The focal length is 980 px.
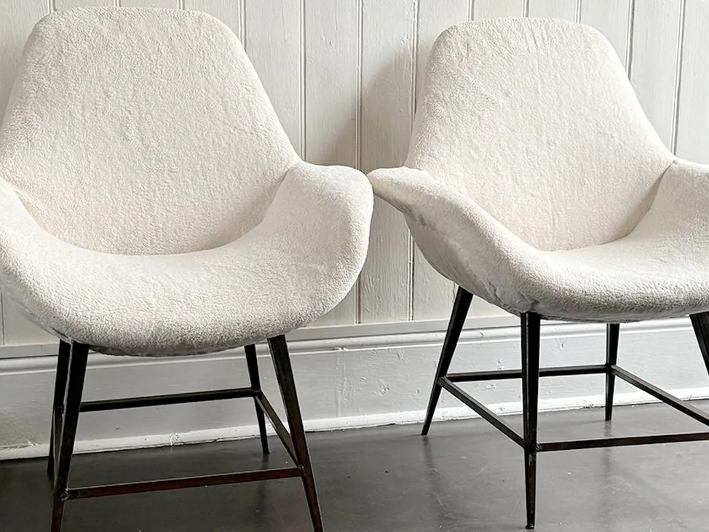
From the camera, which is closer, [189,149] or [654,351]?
[189,149]

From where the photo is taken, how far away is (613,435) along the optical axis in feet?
6.87

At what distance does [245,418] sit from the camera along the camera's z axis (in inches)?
82.0

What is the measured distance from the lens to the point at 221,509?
1.72m

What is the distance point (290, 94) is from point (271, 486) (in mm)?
810

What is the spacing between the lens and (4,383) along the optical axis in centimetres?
197

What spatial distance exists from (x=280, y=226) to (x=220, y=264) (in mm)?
152

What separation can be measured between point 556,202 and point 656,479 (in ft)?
1.85

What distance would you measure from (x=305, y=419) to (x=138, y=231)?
60cm

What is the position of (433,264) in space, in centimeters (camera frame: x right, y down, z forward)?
(15, 0, 186)

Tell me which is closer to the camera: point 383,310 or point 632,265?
point 632,265

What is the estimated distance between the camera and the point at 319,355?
213 cm

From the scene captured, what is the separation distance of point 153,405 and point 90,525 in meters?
0.28

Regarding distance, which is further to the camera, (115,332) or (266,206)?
(266,206)

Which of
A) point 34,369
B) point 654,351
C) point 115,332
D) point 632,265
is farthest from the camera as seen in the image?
point 654,351

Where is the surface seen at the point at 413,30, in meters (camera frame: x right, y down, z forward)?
(0.12, -0.50, 2.11)

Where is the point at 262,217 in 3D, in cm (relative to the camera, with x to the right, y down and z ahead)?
(-17, -9, 180)

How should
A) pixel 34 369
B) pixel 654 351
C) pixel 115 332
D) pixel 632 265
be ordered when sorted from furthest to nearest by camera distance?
1. pixel 654 351
2. pixel 34 369
3. pixel 632 265
4. pixel 115 332

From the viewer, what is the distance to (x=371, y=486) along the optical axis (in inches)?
72.1

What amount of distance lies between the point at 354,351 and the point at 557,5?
883 millimetres

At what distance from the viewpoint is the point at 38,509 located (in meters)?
1.71

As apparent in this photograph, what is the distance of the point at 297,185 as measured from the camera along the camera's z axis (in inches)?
66.8

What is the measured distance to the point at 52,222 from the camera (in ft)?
5.59
